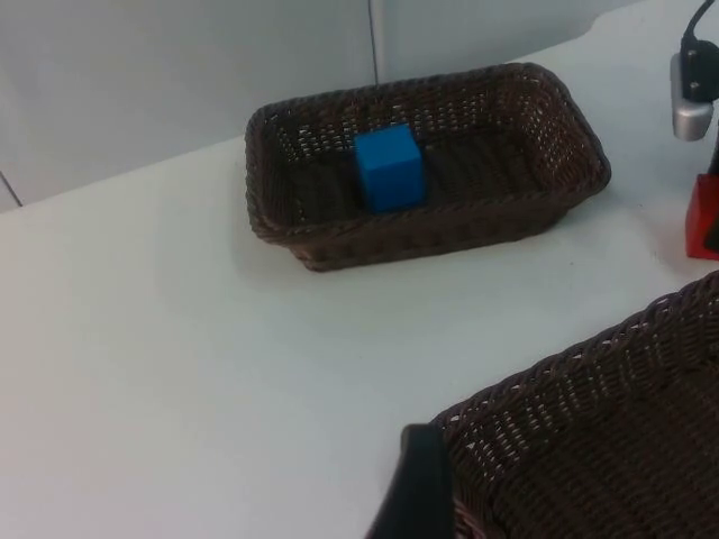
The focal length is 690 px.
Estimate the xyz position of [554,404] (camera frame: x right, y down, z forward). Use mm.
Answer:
(124, 80, 451)

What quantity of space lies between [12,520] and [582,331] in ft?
1.41

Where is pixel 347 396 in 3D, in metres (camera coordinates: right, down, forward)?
(-0.012, 0.086, 0.514)

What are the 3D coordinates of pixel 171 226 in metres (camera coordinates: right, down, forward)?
(-0.184, -0.054, 0.661)

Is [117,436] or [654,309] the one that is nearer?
[654,309]

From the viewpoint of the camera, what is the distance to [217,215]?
665 millimetres

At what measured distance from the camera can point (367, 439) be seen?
0.49 metres

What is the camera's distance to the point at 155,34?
0.64 metres

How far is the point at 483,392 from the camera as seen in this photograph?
43.7 centimetres

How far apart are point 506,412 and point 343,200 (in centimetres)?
27.9

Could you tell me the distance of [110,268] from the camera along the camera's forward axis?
630 mm

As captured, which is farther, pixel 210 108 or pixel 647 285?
pixel 210 108

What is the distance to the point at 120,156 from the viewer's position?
2.328 feet

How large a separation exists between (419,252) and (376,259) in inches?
1.47

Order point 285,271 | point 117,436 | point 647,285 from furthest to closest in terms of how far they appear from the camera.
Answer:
point 285,271, point 647,285, point 117,436

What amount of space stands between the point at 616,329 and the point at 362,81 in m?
0.43

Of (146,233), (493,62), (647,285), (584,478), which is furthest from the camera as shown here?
(493,62)

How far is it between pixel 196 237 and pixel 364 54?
0.28 meters

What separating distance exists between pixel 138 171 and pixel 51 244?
120 millimetres

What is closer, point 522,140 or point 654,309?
point 654,309

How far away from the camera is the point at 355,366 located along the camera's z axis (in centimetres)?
53.1

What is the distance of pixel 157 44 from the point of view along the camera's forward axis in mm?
647

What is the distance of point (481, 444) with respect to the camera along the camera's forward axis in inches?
4.18
